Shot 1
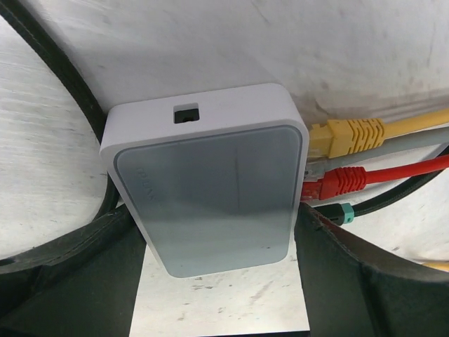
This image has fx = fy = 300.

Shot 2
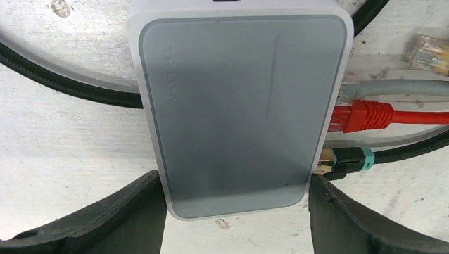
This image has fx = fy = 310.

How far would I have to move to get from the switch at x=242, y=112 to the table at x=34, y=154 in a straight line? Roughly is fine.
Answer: Approx. 5 in.
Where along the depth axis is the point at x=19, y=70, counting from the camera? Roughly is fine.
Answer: Approx. 5 in.
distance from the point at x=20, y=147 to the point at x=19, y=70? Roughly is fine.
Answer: Approx. 2 in.
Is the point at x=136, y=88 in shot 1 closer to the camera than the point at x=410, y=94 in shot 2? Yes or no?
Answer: Yes.
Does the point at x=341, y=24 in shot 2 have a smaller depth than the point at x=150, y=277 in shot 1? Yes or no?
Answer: Yes.
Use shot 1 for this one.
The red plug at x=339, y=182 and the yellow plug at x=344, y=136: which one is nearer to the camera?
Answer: The yellow plug.
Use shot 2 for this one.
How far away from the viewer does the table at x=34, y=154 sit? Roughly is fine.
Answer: Approx. 6 in.
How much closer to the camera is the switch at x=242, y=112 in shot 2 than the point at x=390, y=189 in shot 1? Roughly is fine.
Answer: 2 in.
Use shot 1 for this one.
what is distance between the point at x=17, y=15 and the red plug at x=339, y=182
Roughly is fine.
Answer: Approx. 5 in.
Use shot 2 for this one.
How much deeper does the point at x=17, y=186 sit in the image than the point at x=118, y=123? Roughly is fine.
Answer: Approx. 1 in.
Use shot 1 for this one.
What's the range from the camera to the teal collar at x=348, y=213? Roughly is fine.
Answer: Approx. 6 in.
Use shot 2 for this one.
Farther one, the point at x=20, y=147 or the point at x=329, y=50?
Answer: The point at x=20, y=147.
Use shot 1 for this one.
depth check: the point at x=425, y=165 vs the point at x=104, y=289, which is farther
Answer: The point at x=425, y=165.
